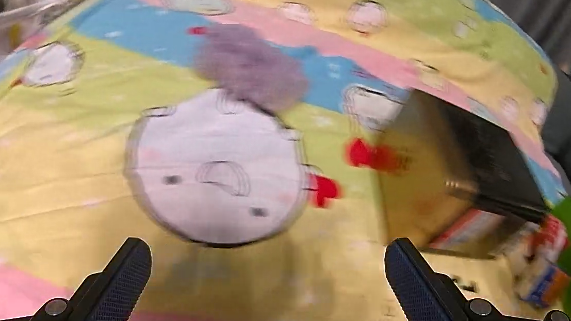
Estimate the distance between the camera and the sheet at pixel (13, 191). No need to be exact. Reply in plain English. Answer: The camera sees the sheet at pixel (13, 191) at a depth of 16cm.
From the image, estimate how long the purple tuft at pixel (249, 65) really is. No need to be exact. Reply in plain English. Answer: Taking its longest dimension, the purple tuft at pixel (249, 65) measures about 12cm.
